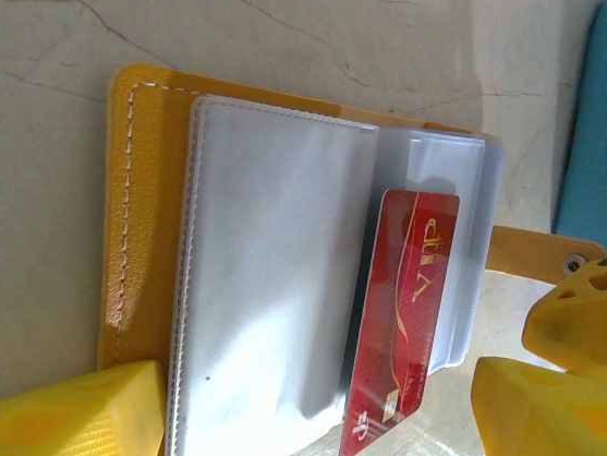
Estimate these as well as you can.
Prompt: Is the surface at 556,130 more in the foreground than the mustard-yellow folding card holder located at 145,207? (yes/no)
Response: no

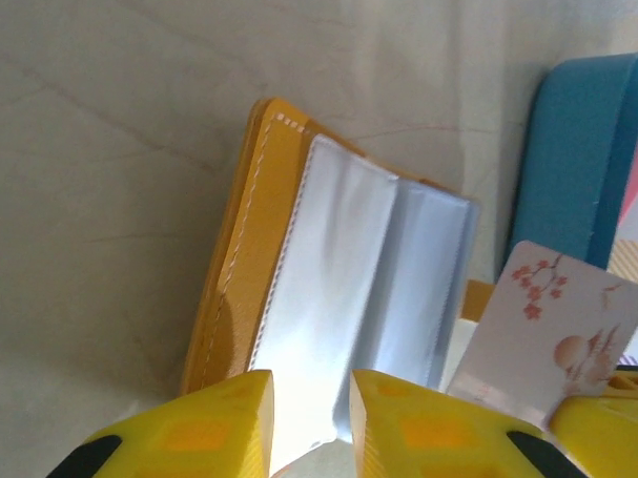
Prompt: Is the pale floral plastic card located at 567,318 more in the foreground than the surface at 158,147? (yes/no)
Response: no

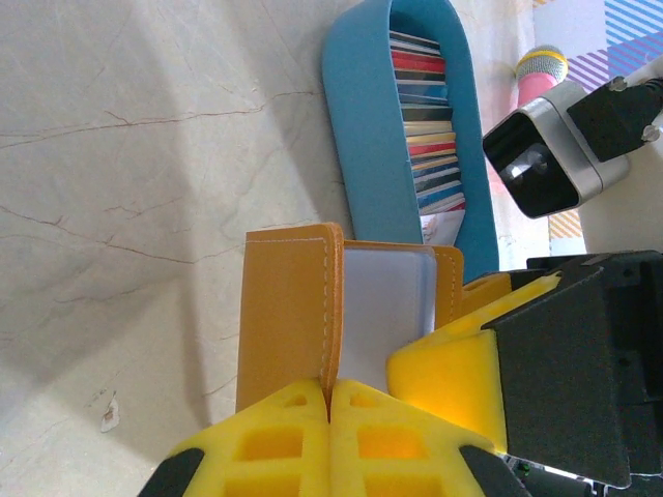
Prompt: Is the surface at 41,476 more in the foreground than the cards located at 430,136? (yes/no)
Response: yes

